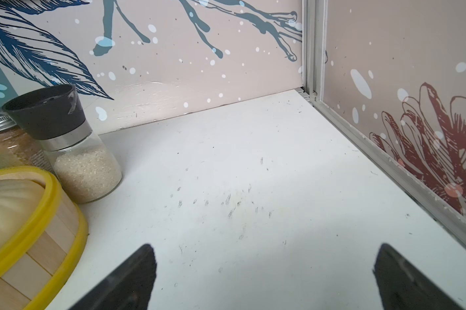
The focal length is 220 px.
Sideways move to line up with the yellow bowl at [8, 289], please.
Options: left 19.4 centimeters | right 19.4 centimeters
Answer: left 19.4 centimeters
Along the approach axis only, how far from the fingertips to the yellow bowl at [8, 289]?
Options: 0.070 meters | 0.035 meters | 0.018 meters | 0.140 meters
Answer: 0.035 meters
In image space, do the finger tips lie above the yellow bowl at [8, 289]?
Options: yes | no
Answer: yes
